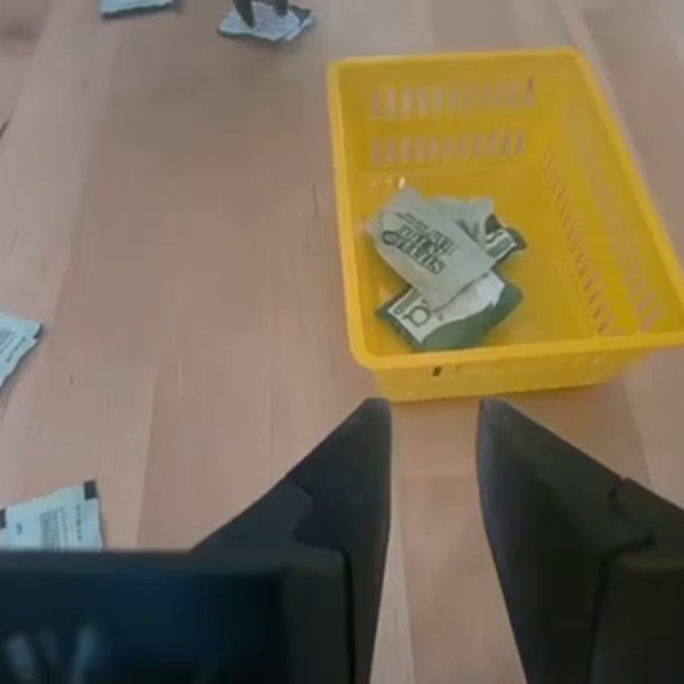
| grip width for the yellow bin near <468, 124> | 11.3cm |
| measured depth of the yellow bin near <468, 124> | 28.7cm |
